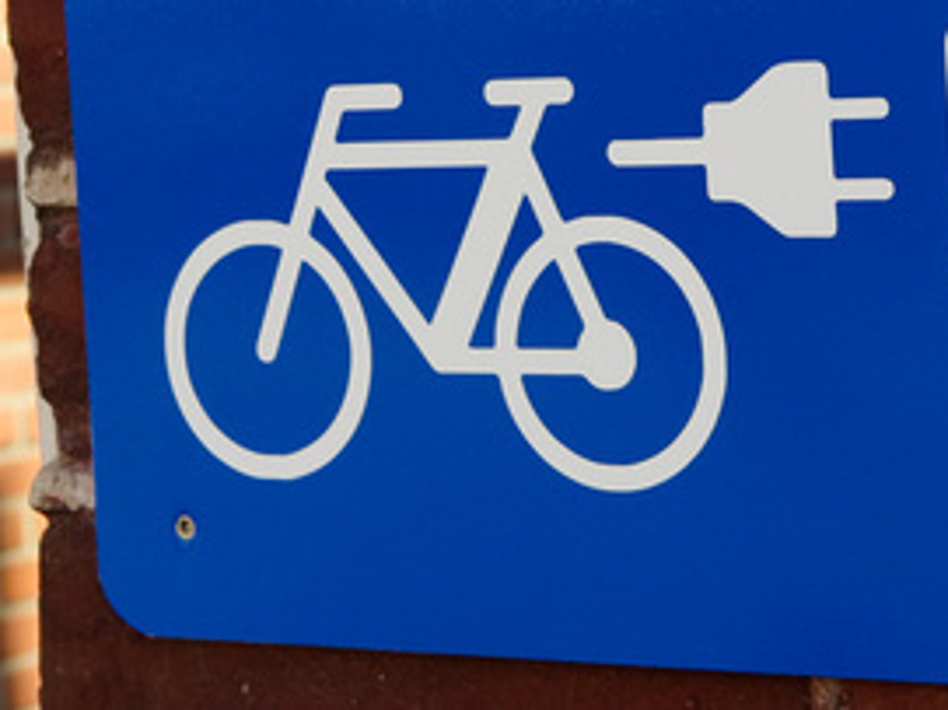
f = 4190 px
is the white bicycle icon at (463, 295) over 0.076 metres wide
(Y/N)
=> Y
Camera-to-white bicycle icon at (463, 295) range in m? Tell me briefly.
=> 0.972 metres from the camera.
